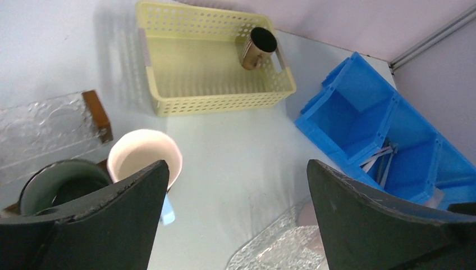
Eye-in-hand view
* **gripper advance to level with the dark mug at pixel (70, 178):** 3 in
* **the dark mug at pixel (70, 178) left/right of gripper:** left
